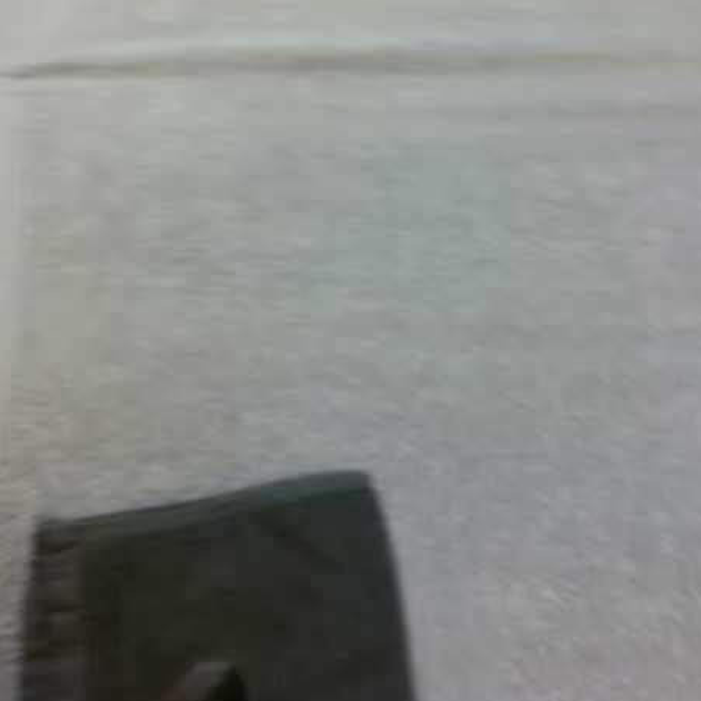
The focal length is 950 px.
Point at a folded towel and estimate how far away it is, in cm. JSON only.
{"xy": [225, 603], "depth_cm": 36.5}
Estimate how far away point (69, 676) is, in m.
0.35
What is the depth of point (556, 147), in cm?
47.1
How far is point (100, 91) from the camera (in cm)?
45.0
